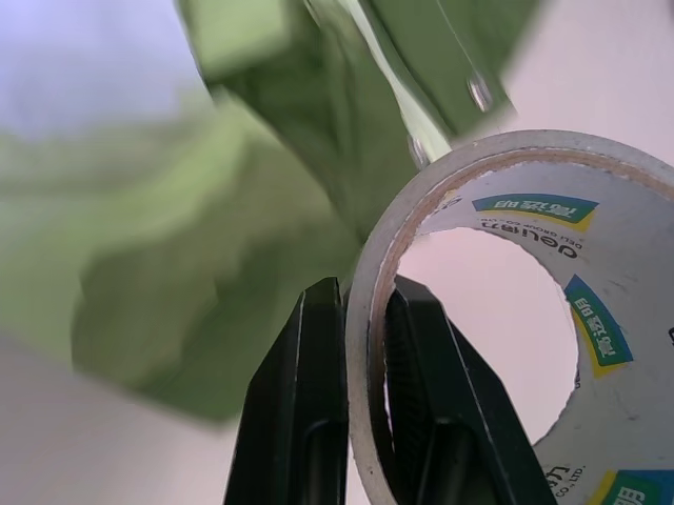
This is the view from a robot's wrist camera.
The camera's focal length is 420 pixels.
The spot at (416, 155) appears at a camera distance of 23.0 centimetres.
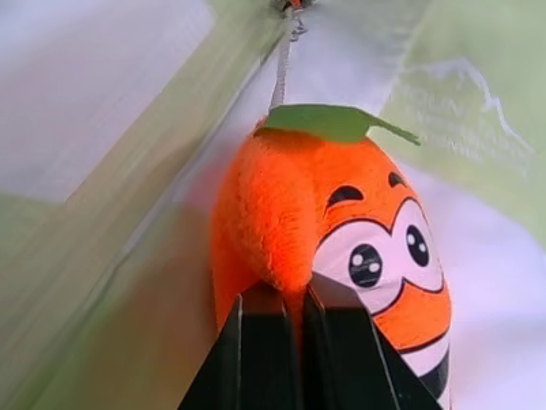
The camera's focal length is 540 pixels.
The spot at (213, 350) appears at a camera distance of 7.3 centimetres.
